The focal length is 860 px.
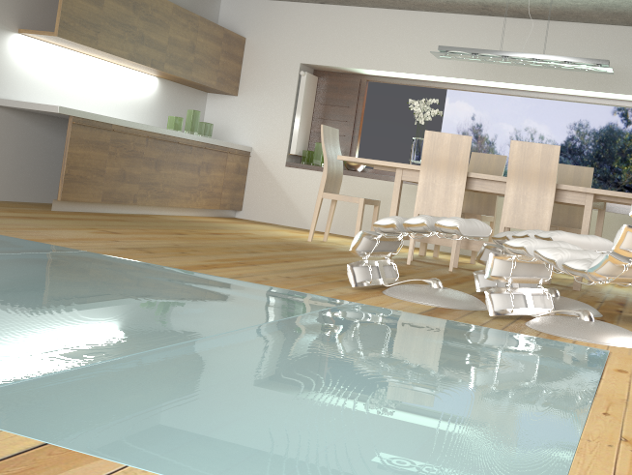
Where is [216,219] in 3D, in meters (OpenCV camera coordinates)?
(-1.01, -0.19, 8.81)

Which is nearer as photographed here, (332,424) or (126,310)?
(332,424)

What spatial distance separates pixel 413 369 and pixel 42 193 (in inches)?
222

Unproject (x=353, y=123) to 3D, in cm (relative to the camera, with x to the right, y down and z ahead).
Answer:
(41, -127, 948)

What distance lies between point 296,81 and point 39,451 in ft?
26.8

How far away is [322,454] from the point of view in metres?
1.63

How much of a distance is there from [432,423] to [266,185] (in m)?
7.63

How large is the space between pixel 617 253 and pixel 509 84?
528 centimetres

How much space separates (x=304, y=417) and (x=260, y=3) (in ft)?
27.0

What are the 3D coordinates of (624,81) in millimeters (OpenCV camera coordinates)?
(2987, -1503, 8069)

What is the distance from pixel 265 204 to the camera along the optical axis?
9.48 m

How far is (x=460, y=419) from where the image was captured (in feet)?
6.64

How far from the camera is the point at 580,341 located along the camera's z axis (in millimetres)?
3586

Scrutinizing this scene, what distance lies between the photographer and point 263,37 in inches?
373

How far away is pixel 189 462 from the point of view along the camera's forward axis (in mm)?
1490

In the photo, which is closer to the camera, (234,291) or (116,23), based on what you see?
(234,291)

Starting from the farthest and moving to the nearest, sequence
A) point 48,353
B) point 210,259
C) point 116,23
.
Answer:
point 116,23 → point 210,259 → point 48,353

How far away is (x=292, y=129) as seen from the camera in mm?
9405

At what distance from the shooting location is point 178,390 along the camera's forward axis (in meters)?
1.95

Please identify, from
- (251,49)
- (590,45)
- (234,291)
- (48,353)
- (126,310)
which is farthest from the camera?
(251,49)

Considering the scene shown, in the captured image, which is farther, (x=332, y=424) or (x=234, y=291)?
(x=234, y=291)

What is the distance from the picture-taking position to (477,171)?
7973mm

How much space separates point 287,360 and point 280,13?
754 cm
